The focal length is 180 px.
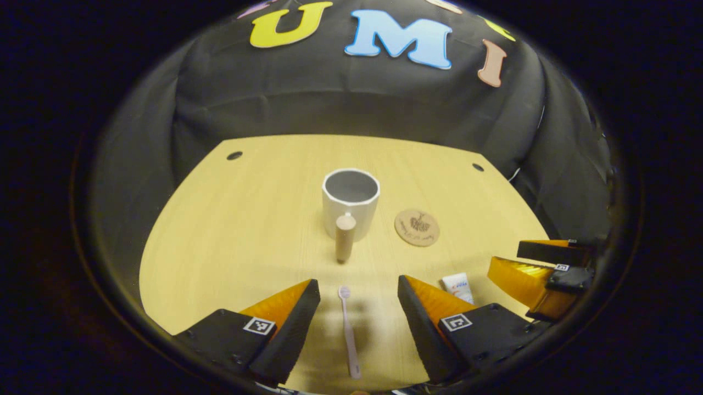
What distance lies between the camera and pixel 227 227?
0.278 meters

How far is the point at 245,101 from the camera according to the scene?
478 mm

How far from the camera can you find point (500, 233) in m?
0.318

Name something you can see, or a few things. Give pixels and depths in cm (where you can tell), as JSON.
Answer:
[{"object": "pale pink toothbrush", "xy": [349, 329], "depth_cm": 17.6}, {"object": "round cork coaster", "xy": [417, 226], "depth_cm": 32.0}, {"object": "white cup", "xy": [350, 200]}, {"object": "wooden handle", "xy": [345, 237], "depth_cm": 19.6}, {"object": "wooden desktop", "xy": [236, 230], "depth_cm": 27.7}, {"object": "toothpaste tube", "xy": [457, 287], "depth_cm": 21.4}]

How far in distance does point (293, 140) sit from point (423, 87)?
51.1 cm

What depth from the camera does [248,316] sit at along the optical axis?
68 millimetres

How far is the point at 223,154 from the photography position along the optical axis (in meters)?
0.478

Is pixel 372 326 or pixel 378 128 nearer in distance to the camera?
pixel 372 326

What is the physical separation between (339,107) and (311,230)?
494 mm

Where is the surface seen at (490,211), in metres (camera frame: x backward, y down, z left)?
(-0.375, 0.030, -0.382)

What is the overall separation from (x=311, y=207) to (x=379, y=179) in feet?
0.614

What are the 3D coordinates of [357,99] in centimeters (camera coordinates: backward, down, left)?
(-50.8, -40.2, -2.0)

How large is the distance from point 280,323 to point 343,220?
138 millimetres

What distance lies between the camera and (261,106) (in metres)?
0.507

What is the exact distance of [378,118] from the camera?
1.847 ft

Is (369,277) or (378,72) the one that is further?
(378,72)

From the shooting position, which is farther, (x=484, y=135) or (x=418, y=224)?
(x=484, y=135)

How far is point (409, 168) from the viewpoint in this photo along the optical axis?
0.477 meters
